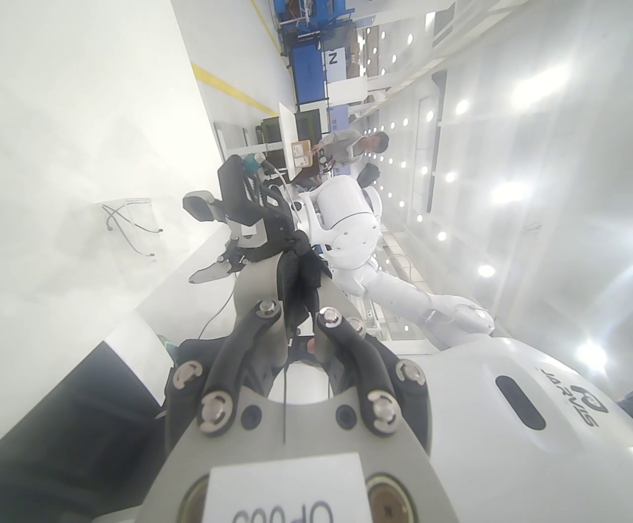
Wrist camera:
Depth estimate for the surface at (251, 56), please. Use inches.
The surface at (251, 56) sits about 107.3 inches away.
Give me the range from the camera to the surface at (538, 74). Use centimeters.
Approximately 317.2 centimeters.
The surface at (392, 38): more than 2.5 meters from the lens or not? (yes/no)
Yes.
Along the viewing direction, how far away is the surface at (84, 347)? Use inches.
Roughly 9.9 inches from the viewpoint.
